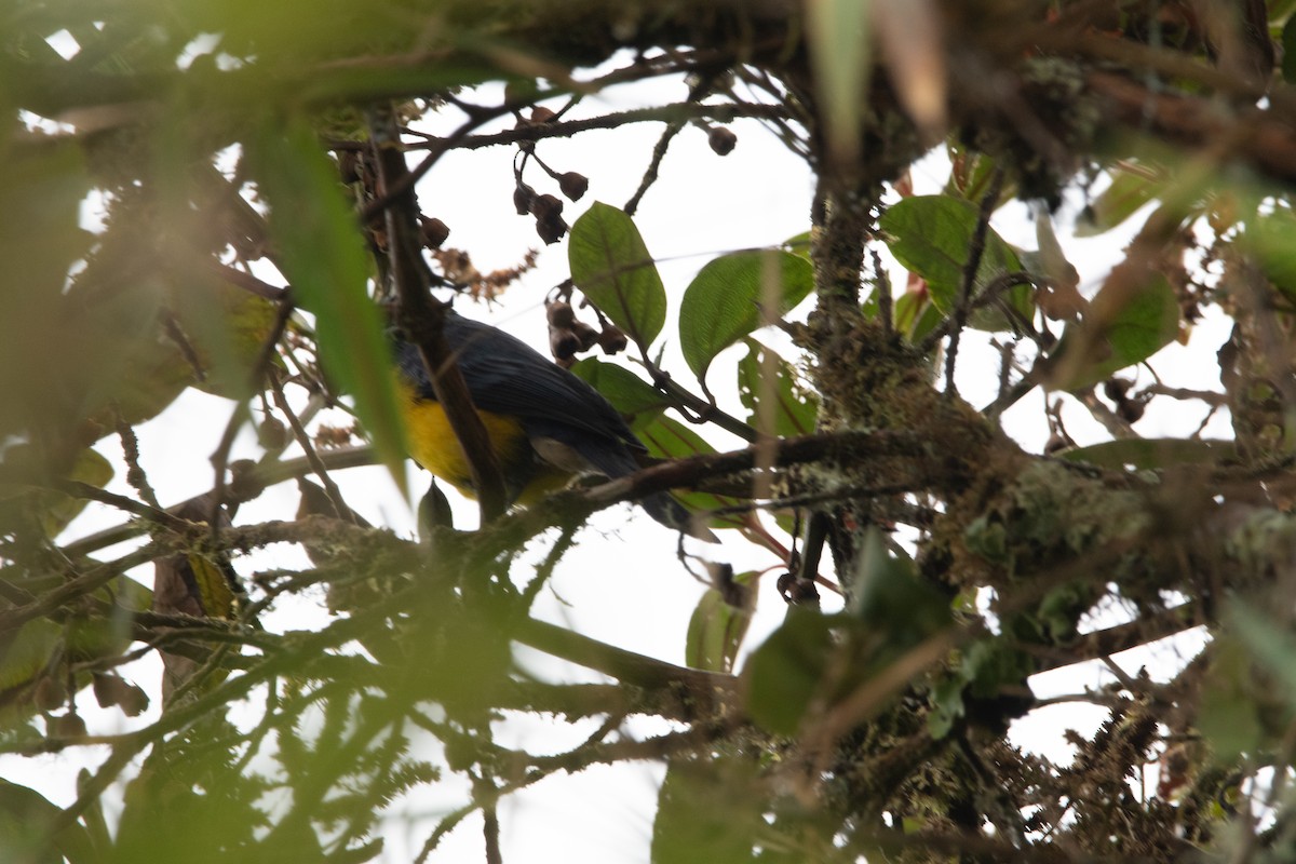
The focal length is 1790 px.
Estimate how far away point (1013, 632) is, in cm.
60.2
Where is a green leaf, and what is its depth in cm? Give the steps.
Location: (332, 279)
Opposite edges: (274, 123), (402, 488)
Size in pixels = √((402 - 274)² + (488 - 123)²) = 387 px
Real size ≈ 11.9 cm
Distance = focal length × real size / size in pixels = 1790 × 11.9 / 387 = 55.0 cm
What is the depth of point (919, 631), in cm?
56.4
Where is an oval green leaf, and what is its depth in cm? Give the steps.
Location: (947, 253)
Opposite edges: (894, 205), (1028, 315)
Size in pixels = √((1028 - 894)² + (315 - 205)²) = 173 px
Real size ≈ 7.5 cm
Distance = focal length × real size / size in pixels = 1790 × 7.5 / 173 = 77.6 cm
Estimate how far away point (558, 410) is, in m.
1.16
